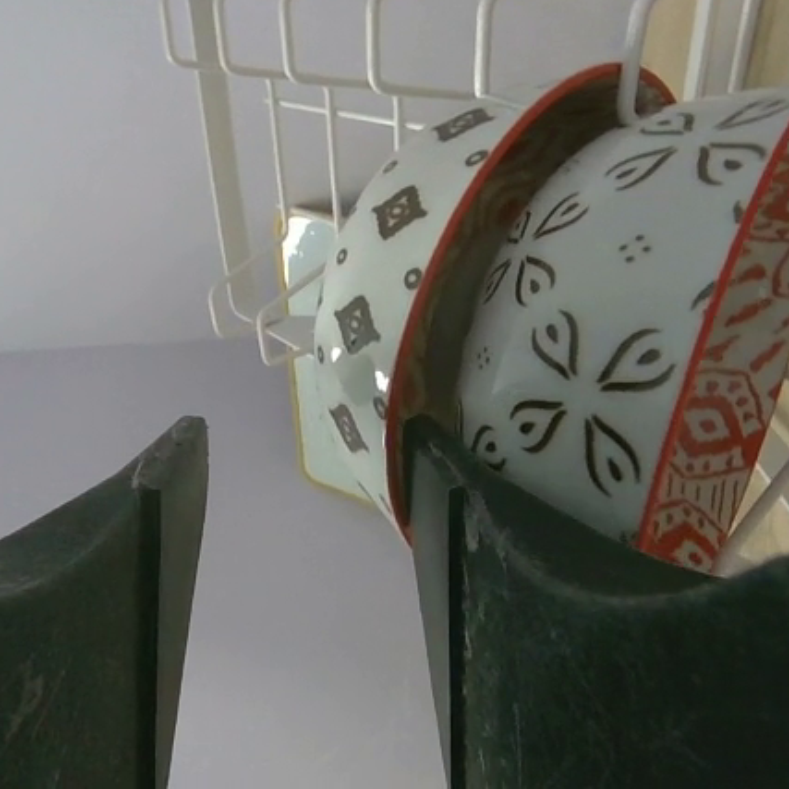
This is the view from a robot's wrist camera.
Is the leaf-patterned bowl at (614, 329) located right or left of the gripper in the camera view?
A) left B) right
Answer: B) right
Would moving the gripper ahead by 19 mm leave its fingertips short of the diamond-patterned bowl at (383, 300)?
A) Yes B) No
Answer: B) No
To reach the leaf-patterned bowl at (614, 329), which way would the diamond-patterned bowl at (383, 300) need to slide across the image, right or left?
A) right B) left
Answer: A) right
